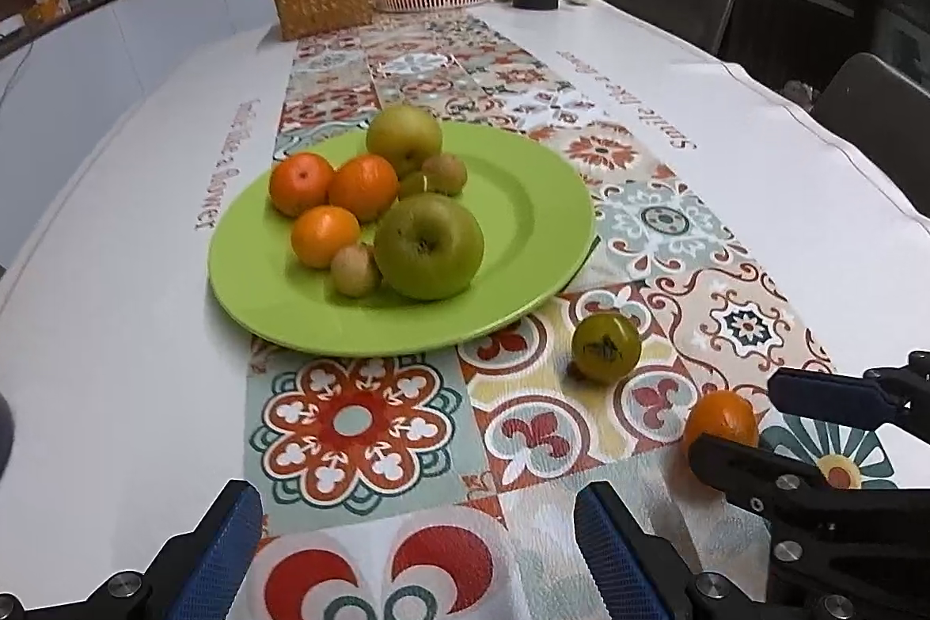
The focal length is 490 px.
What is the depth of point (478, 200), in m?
0.283
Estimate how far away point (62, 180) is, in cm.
100.6
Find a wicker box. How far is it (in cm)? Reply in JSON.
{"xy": [322, 3], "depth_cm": 64.2}
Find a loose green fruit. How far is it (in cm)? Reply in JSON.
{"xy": [604, 348], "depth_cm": 18.3}
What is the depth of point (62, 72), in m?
0.960
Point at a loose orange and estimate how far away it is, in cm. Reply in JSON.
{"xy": [722, 419], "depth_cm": 15.2}
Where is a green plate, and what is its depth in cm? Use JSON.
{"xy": [520, 217], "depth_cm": 26.4}
